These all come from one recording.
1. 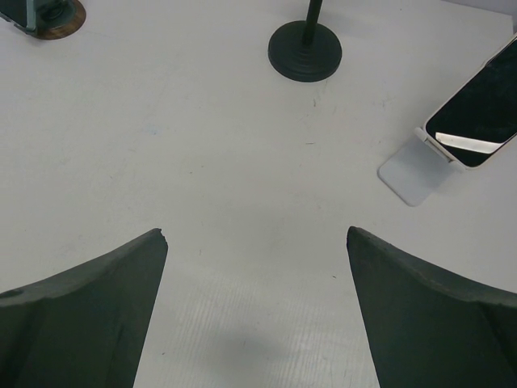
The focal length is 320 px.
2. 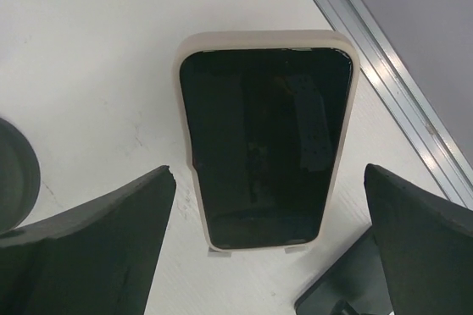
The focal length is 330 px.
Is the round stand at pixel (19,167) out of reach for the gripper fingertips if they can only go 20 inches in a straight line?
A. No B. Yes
A

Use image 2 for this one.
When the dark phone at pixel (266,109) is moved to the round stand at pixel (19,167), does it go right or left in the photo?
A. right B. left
B

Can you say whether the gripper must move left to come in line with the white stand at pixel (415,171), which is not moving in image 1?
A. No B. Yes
A

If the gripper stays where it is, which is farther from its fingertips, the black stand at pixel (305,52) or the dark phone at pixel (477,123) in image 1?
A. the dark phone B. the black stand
B

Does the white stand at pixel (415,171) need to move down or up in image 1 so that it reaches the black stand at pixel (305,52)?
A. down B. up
B

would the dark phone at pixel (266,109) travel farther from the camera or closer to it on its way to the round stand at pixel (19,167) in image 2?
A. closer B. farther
B

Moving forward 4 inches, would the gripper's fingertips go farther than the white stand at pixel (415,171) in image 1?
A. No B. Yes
A

